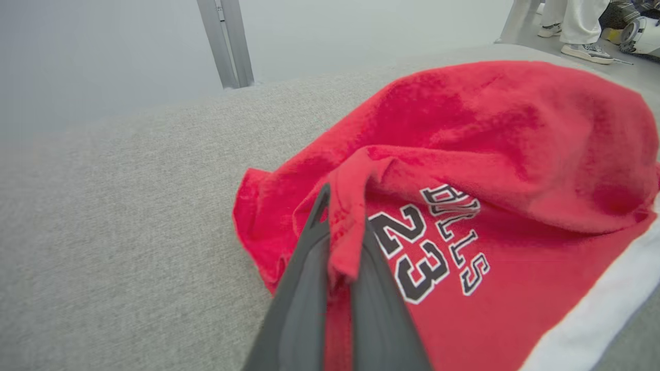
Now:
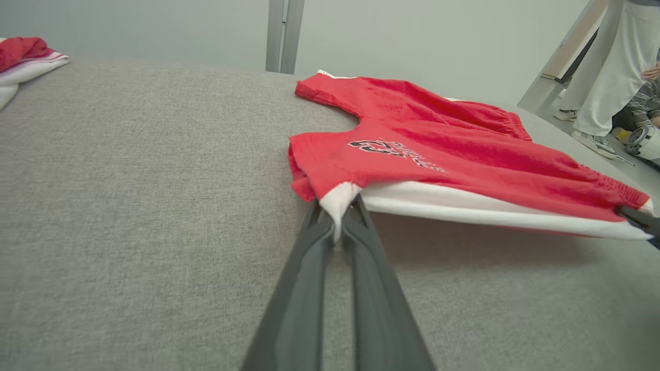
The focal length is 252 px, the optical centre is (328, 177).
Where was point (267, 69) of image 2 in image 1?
[224, 85]
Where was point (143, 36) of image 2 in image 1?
[77, 90]
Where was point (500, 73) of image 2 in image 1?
[475, 8]
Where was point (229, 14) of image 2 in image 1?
[160, 36]
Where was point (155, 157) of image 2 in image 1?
[78, 283]
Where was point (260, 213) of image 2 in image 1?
[224, 329]
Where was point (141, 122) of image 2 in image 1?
[58, 231]
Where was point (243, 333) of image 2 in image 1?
out of view
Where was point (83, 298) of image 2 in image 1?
out of view
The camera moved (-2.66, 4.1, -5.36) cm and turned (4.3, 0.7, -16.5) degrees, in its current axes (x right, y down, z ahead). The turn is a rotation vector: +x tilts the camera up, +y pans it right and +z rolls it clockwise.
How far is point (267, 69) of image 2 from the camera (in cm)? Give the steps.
In image 1: (224, 85)
Lens distortion: small
Without the rotation = (224, 85) rotated by (-4.3, -0.7, 16.5) degrees = (250, 80)
Shift in x = 250 - 267 = -17 px
Pixels from centre = 250 - 328 = -78 px
Depth = (focal length · move right - pixels from centre · move ahead) / shift = (252 · (-2.66) - (-78) · (-5.36)) / (-17) = (-670.32 - 418.08) / (-17) = -1088.4 / (-17) = 64.0 cm
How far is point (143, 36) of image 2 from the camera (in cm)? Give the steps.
In image 1: (77, 90)
Lens distortion: too large to triangulate
Depth by eye ≈ 52.6 cm
